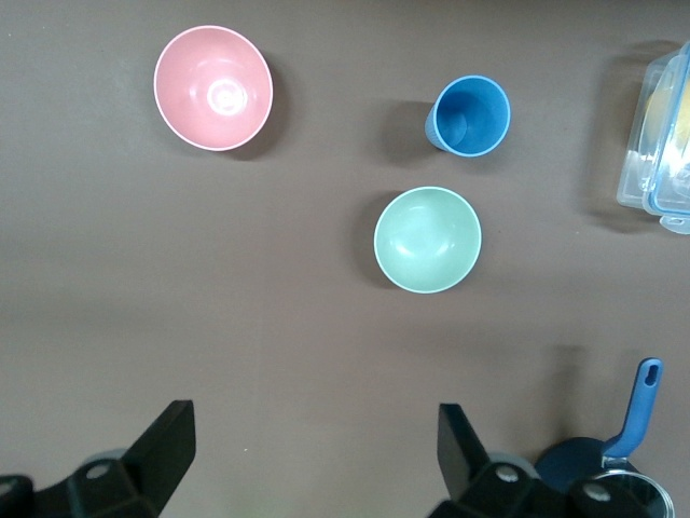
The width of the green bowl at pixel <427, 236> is 13.4 centimetres.
